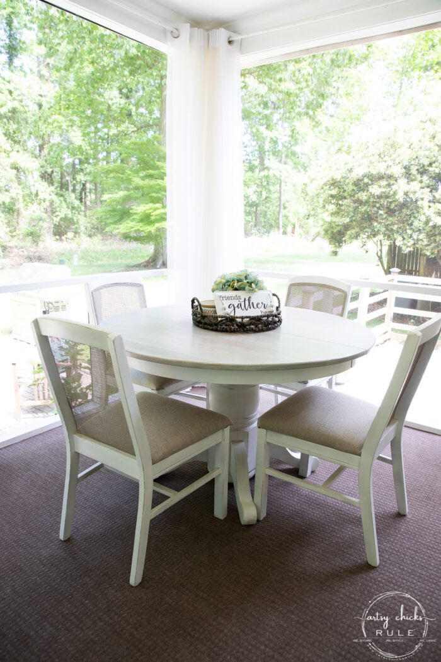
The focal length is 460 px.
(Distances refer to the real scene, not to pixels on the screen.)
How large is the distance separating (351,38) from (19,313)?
2.70 m

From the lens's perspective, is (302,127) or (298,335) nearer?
(298,335)

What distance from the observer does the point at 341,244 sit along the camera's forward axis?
3387 millimetres

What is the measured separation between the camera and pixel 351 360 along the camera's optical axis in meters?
1.77

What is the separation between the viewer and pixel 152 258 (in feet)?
11.8

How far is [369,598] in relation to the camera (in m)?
1.61

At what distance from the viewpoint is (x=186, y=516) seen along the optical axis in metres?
2.04

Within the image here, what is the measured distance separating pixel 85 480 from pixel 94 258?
1526 millimetres

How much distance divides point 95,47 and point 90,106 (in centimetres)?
38

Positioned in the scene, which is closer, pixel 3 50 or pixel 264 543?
pixel 264 543

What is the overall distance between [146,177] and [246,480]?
2336mm

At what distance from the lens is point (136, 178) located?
3338mm

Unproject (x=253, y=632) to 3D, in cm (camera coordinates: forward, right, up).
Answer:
(147, 11, -96)

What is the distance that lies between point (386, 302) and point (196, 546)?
2.14 meters

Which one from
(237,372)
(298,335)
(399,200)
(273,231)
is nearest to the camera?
(237,372)

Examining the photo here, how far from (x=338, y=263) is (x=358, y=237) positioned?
244mm

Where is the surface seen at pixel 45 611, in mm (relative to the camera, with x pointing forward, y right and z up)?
(1536, -584, -937)

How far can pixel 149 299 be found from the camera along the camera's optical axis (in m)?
3.65

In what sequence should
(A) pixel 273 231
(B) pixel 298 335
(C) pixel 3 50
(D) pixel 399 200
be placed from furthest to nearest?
(A) pixel 273 231
(D) pixel 399 200
(C) pixel 3 50
(B) pixel 298 335

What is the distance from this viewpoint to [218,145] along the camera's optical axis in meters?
3.36

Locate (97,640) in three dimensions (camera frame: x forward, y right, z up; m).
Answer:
(1.42, -0.38, -0.96)

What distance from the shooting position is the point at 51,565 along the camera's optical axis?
174cm

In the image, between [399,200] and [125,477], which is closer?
[125,477]
